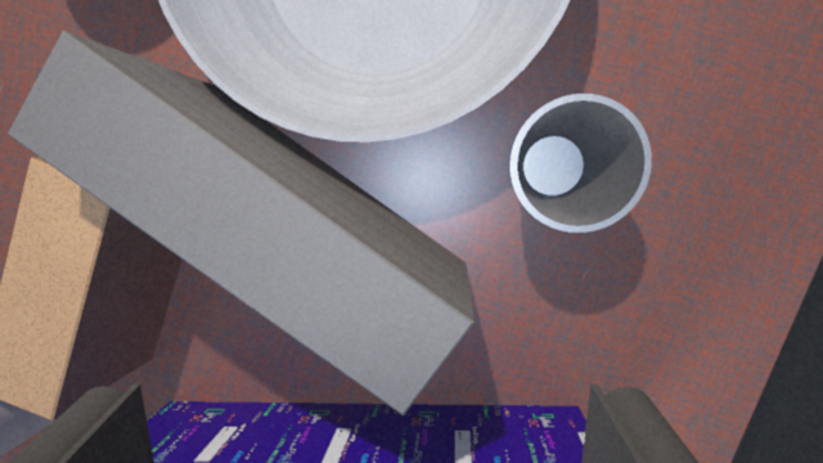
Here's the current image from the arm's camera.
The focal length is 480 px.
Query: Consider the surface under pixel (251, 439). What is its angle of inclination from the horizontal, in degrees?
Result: 90 degrees
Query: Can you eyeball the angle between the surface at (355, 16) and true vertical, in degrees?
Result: 90 degrees
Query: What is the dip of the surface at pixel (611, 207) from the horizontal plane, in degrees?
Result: 82 degrees
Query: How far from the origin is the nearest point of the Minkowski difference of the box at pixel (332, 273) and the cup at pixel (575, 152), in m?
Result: 0.036 meters
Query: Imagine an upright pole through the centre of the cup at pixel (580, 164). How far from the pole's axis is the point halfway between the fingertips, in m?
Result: 0.082 meters
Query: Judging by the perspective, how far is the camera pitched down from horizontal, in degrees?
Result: 81 degrees
